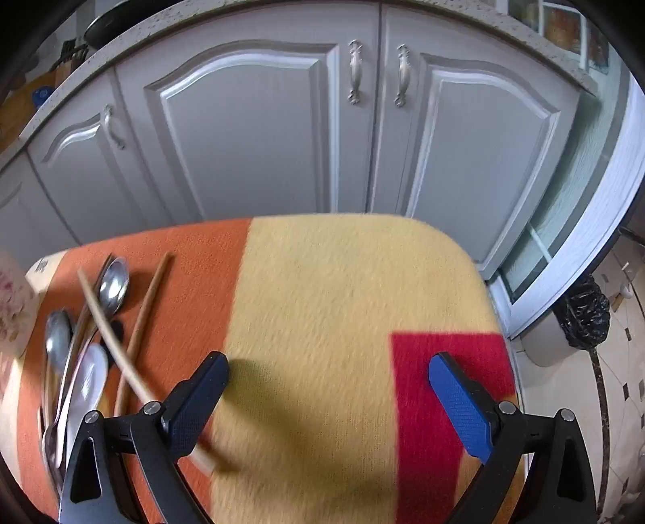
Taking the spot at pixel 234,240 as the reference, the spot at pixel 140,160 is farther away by 7.4 inches.
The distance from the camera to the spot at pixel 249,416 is 3.9 inches.
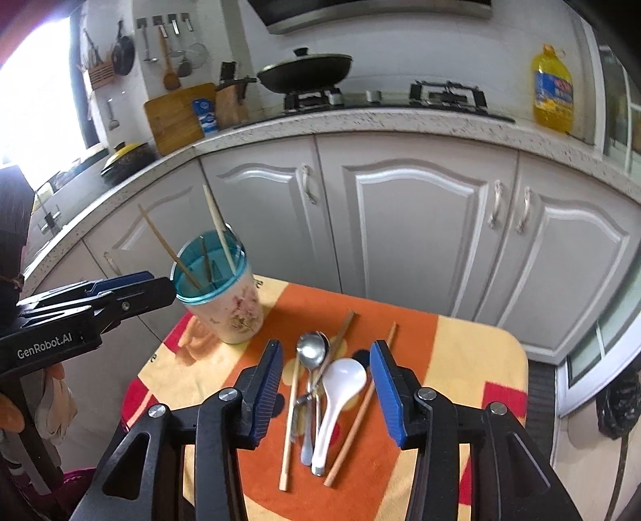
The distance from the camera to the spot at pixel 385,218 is 22.5 inches.
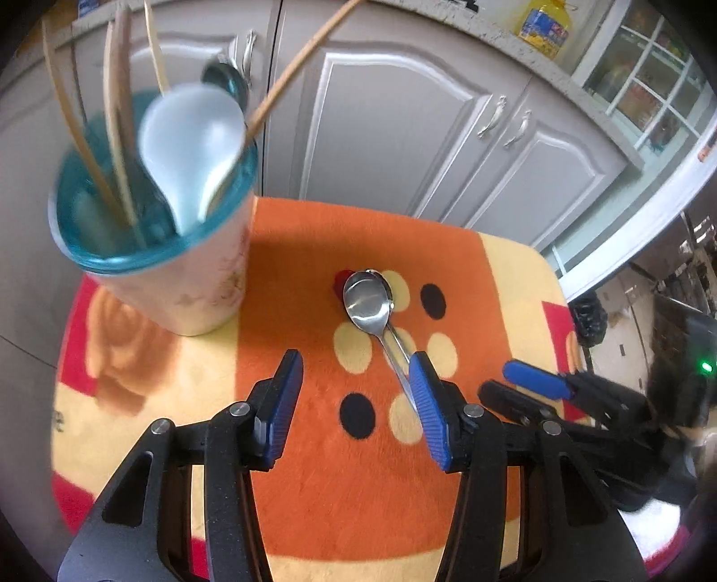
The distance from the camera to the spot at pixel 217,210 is 4.1 inches.
